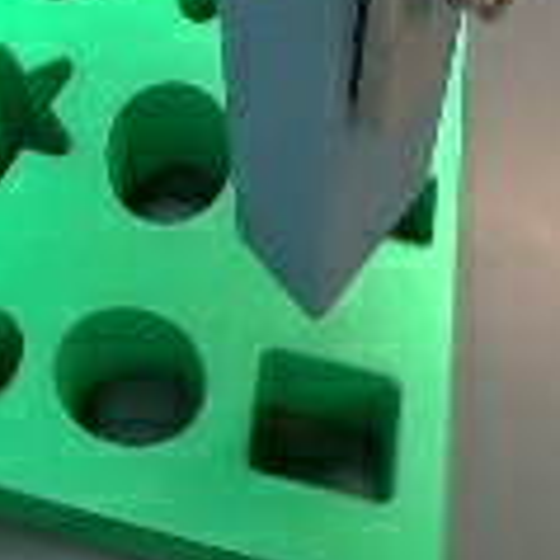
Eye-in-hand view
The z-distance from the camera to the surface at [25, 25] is 32 cm.
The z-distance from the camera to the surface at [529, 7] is 40 cm.
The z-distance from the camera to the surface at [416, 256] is 29 cm.
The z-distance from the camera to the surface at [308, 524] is 25 cm.
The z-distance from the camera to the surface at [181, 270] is 28 cm.
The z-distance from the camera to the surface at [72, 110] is 30 cm.
